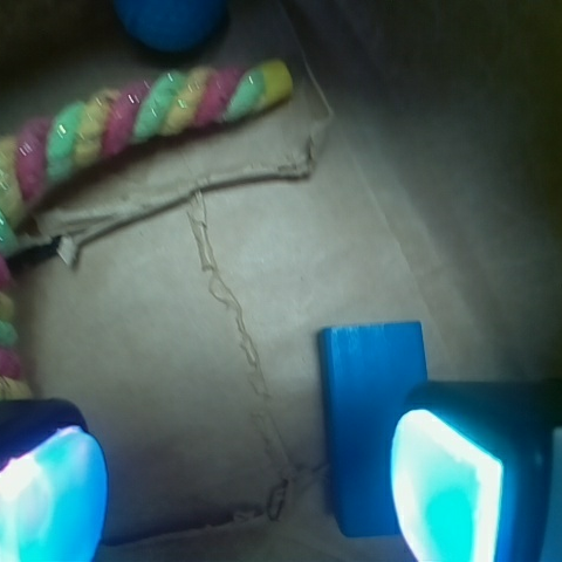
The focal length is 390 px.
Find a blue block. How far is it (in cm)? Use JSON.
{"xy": [371, 397], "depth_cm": 11.3}
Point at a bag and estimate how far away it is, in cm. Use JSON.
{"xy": [163, 340], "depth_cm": 13.5}
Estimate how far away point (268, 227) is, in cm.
13.6
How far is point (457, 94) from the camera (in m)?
0.114
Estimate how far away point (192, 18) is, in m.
0.125
